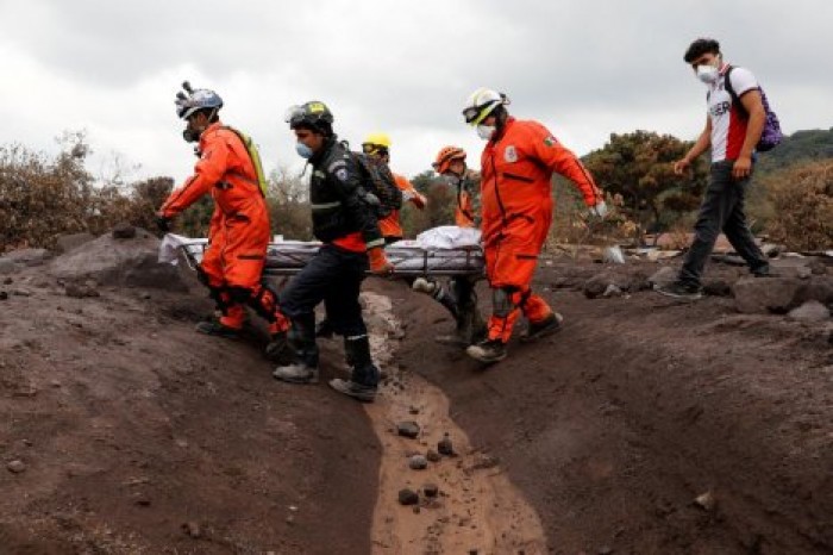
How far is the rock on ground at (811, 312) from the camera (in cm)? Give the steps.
Opposite edges: (787, 313), (830, 313)
Real size ≈ 29.3 cm
Size in the image = 830 − 787 = 43 px
Focal length ≈ 780 px
Depth = focal length × real size ÷ size in the image = 780 × 29.3 ÷ 43 = 531.5 cm
